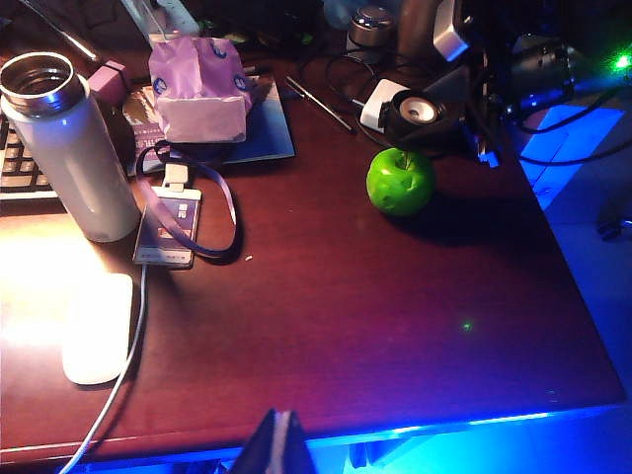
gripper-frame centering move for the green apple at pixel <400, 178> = Right by 9.0 centimeters; down by 10.5 centimeters.
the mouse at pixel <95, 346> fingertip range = 40.0 centimeters.
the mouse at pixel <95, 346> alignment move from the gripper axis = Left by 21.1 centimeters; down by 21.9 centimeters.
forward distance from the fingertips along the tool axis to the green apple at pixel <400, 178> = 40.7 centimeters.
